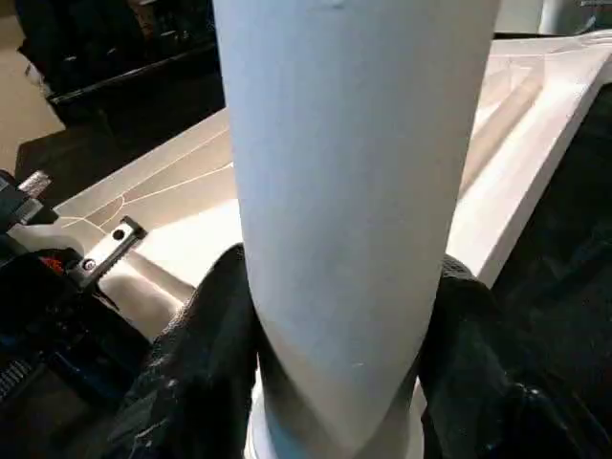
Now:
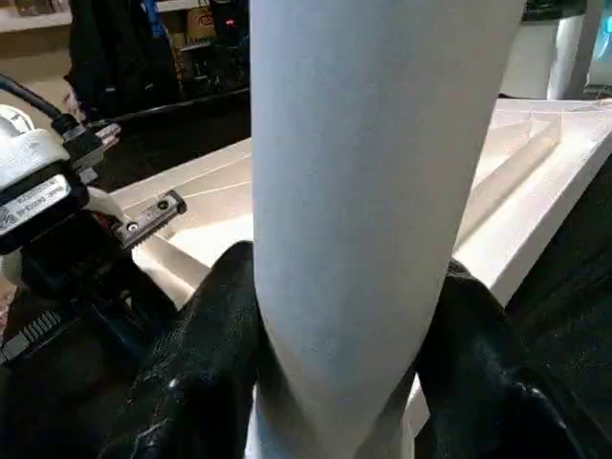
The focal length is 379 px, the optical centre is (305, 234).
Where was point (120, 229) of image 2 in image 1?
[76, 269]
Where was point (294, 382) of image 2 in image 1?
moved
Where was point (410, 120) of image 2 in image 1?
out of view
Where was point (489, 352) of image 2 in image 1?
on the gripper
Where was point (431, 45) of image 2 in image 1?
out of view
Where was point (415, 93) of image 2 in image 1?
out of view
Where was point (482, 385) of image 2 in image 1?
on the gripper
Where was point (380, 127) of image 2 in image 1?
out of view
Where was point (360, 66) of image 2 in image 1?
out of view
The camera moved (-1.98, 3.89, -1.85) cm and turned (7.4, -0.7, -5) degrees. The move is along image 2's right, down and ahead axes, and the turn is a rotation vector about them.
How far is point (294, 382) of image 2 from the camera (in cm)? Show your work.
In image 1: it moved, so can't triangulate
Depth ≈ 7.1 cm
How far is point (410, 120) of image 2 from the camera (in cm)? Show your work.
In image 1: out of view, so can't triangulate
Depth ≈ 4.7 cm
